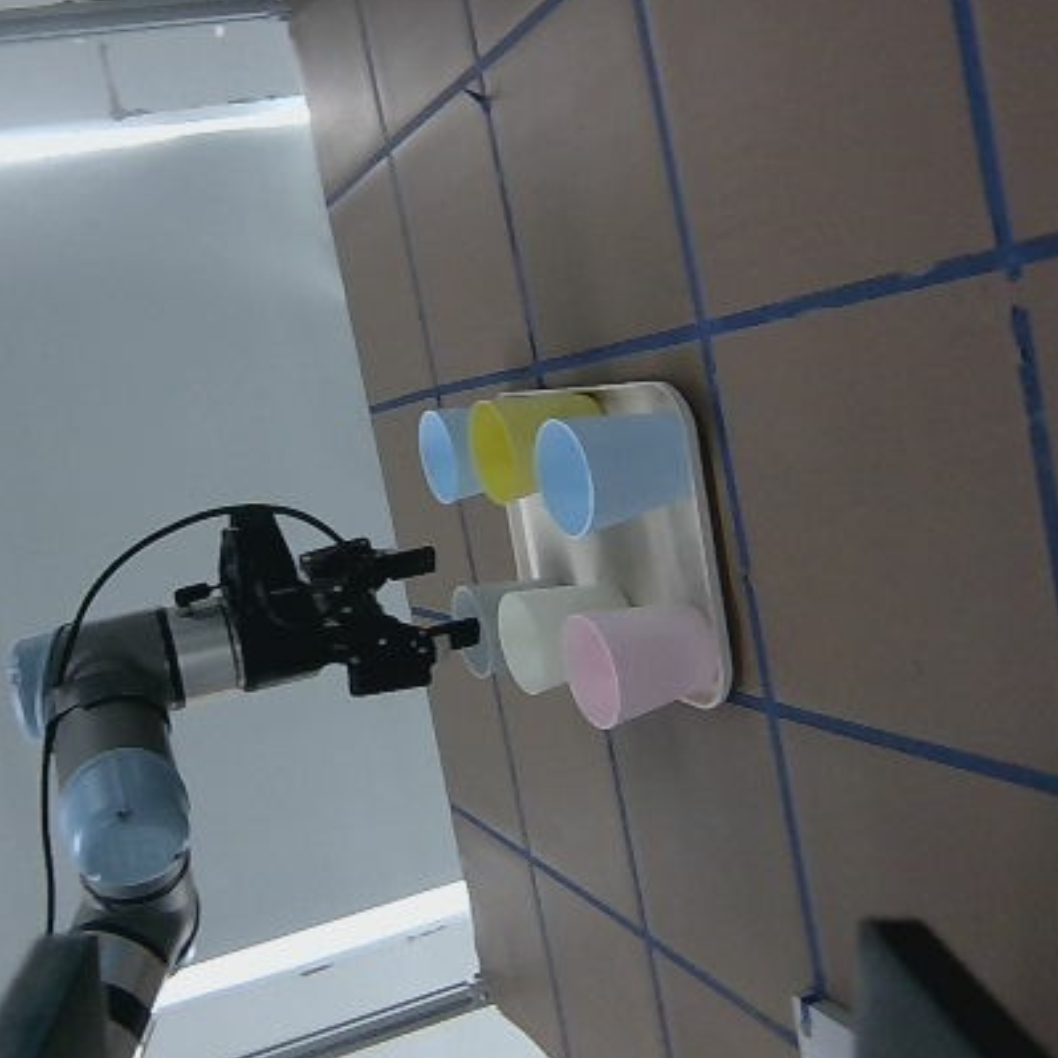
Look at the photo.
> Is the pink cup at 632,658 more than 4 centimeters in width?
yes
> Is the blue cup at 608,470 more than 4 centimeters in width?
yes
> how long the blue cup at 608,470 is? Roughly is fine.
My estimate is 10 centimeters.
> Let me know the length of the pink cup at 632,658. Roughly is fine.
It measures roughly 10 centimeters.
